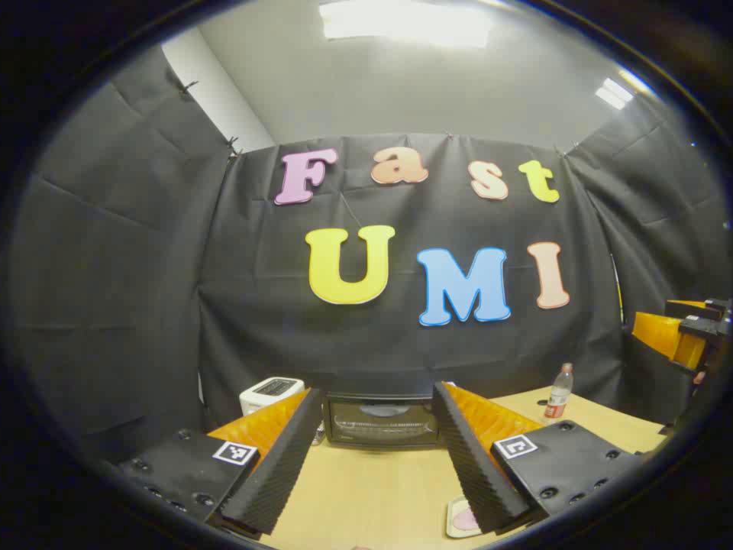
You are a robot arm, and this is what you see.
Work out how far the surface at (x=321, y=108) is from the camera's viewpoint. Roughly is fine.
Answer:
1.97 m
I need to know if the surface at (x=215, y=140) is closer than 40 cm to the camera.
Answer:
no
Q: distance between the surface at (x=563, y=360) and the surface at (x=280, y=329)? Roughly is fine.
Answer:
1.22 m
